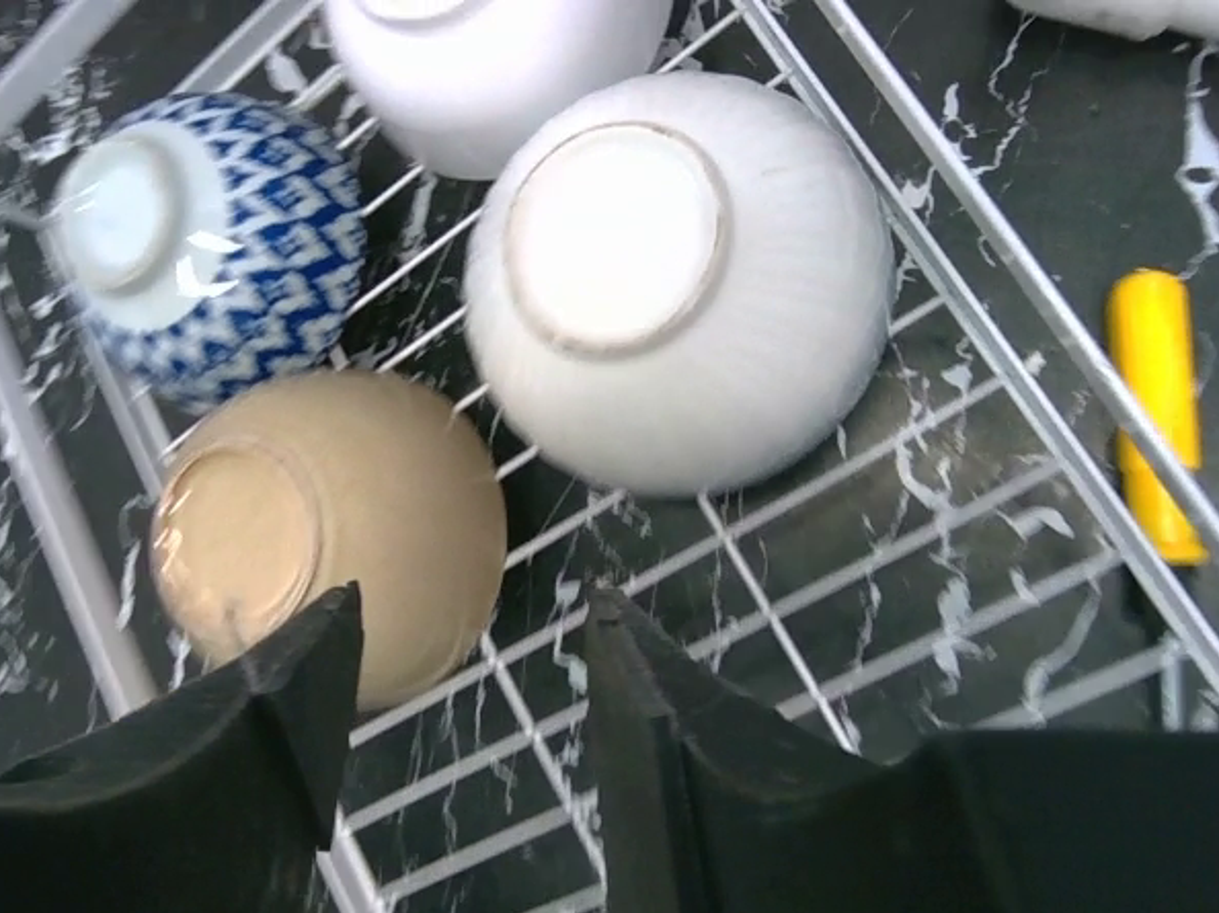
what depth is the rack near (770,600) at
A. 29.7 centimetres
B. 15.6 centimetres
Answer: A.
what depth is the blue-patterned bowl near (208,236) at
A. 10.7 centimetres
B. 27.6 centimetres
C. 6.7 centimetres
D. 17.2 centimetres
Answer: B.
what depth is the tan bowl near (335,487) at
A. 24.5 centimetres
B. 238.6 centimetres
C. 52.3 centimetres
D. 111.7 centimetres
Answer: A.
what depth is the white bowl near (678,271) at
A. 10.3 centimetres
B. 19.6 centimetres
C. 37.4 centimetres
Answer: B.
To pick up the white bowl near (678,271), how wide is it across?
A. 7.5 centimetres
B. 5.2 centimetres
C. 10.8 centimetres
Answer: C.
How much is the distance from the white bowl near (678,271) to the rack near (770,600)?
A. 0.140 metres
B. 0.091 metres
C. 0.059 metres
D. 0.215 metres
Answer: A.
